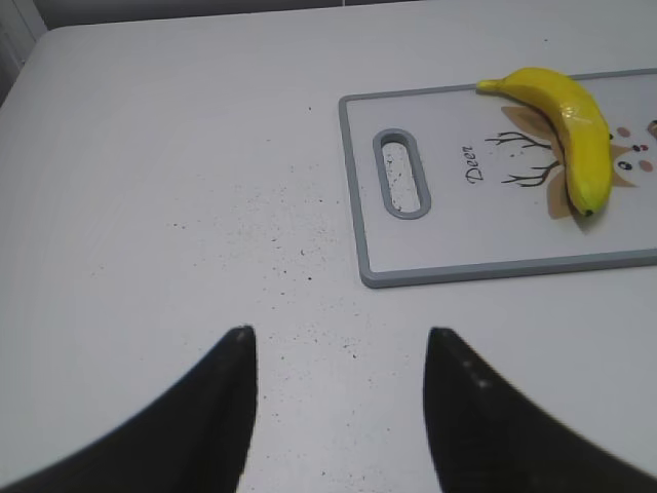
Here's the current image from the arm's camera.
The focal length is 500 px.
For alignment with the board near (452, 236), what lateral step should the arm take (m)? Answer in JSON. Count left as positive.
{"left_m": -0.093}

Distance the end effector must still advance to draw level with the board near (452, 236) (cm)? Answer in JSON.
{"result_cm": 27.7}

